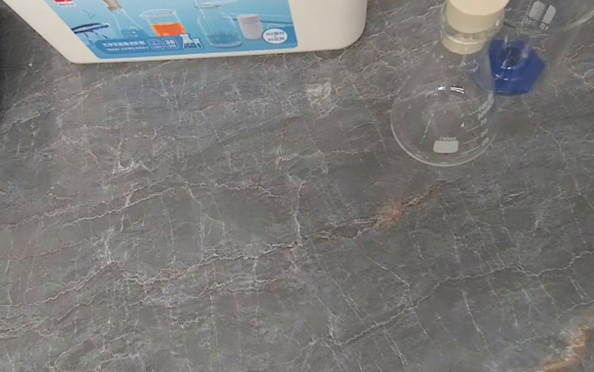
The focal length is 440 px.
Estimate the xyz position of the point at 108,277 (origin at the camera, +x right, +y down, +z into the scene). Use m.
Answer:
(-0.141, 0.064, 0.309)

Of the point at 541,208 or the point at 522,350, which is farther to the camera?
the point at 541,208

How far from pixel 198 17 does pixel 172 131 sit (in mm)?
88

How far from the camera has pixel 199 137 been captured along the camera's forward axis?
342 mm

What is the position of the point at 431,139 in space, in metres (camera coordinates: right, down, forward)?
(0.084, -0.029, 0.312)

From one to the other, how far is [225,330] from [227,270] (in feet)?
0.124

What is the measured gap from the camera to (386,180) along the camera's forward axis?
31.3 centimetres

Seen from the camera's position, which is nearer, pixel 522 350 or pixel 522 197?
pixel 522 350

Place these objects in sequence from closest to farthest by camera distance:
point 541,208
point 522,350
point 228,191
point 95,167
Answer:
point 522,350 < point 541,208 < point 228,191 < point 95,167

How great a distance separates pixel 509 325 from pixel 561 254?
1.92 inches

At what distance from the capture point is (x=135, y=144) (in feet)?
1.139

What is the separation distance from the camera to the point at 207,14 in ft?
0.999

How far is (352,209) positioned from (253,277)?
7.9 centimetres

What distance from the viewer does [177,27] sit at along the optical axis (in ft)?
1.040

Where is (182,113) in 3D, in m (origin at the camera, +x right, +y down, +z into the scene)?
(-0.095, -0.057, 0.352)

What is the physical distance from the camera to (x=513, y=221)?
0.294m

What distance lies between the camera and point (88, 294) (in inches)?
12.02

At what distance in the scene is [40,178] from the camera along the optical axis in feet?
1.143

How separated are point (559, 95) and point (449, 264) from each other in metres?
0.127

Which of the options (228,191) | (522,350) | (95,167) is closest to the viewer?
(522,350)

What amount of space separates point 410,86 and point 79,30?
252mm

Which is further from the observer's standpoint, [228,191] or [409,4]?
[409,4]

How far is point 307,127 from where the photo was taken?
33.5cm
